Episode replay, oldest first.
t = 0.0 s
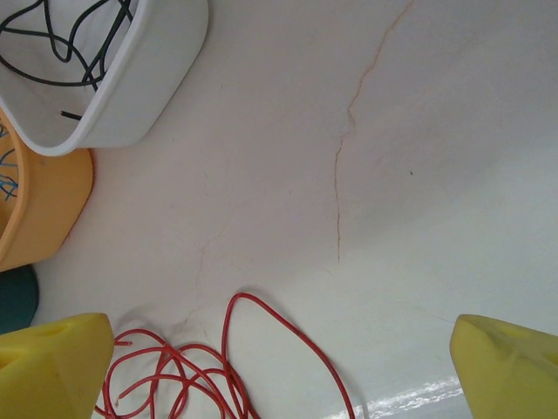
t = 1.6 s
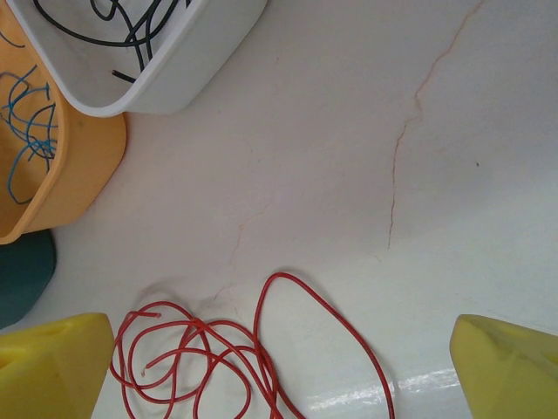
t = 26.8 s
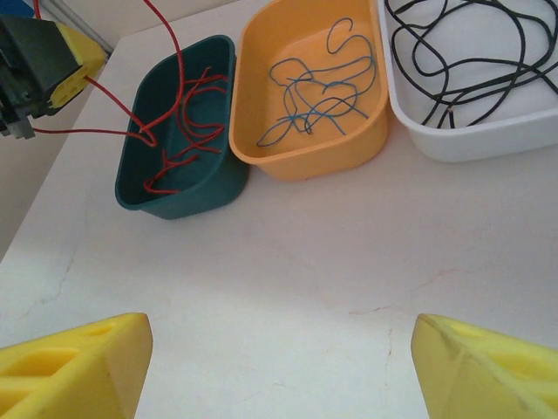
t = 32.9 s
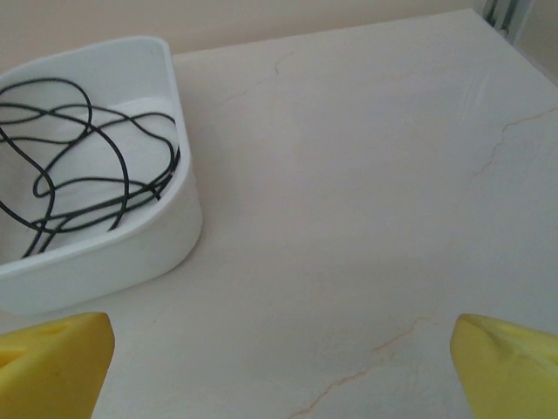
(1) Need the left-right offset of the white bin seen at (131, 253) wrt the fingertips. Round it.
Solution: 8 cm left
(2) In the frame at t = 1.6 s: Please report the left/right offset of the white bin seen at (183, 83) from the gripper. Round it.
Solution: 6 cm left
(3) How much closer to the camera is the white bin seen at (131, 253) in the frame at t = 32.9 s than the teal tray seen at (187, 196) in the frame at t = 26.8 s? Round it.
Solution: 18 cm
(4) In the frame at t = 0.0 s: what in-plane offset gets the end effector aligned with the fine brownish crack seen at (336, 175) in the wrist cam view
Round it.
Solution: 3 cm right / 0 cm up
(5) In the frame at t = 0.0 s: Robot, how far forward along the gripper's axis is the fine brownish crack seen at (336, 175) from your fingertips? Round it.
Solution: 12 cm
